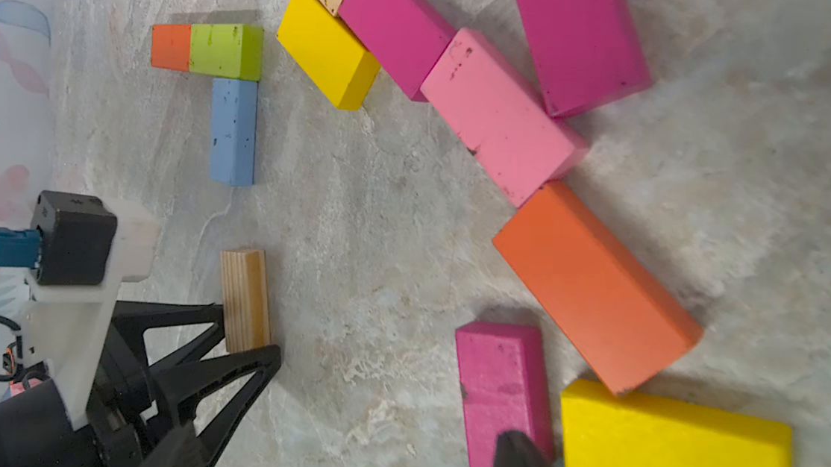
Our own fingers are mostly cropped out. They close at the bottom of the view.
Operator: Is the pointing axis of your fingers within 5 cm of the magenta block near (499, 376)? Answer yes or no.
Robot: No
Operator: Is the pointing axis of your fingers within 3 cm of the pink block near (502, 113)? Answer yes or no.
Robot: No
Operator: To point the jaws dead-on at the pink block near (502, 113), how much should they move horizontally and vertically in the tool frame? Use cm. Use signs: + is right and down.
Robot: [5.2, -2.5]
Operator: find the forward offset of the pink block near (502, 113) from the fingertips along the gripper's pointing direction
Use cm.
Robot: 10.8
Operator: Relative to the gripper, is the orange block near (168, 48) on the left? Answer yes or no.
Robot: Yes
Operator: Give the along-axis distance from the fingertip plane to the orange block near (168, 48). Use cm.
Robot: 29.1
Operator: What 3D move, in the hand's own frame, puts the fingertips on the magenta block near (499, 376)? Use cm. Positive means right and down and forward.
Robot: [5.2, 5.7, 7.1]
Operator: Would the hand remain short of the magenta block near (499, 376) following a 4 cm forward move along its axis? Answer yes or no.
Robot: Yes
